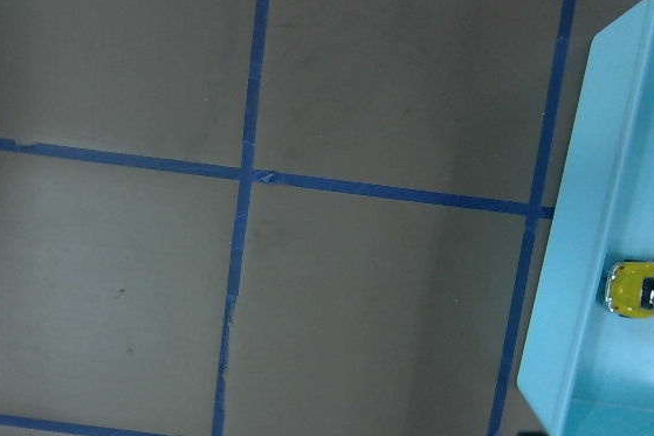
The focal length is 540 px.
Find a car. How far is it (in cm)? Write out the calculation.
Pixel: (640, 288)
Endpoints: (641, 262), (641, 317)
Size in the image = 317 − 262 = 55 px
True size ≈ 4.4 cm
Depth = focal length × true size / size in the image = 540 × 4.4 / 55 = 43.2 cm
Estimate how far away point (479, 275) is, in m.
0.455
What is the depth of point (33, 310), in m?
0.466
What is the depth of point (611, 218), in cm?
35.1
